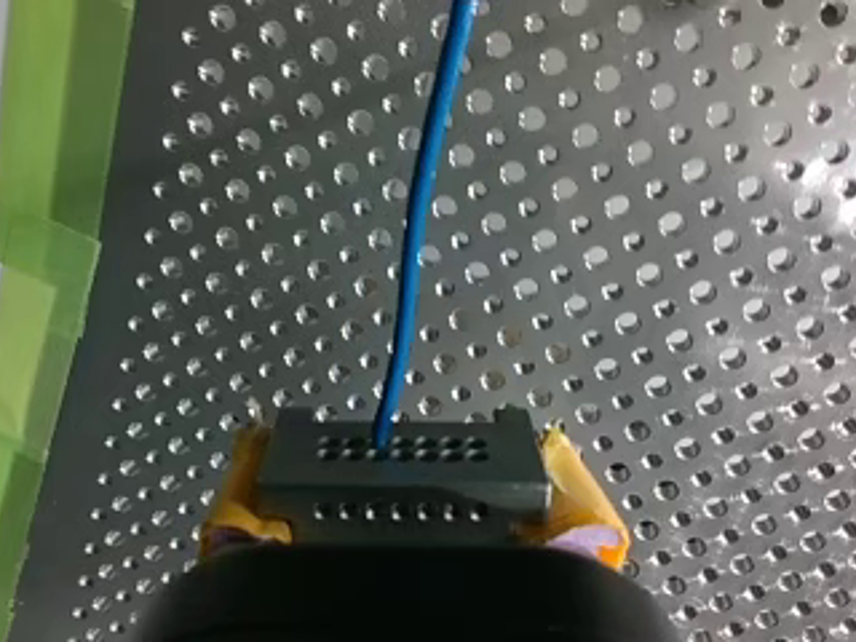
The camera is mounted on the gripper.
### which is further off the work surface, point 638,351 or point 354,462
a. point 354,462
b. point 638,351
a.

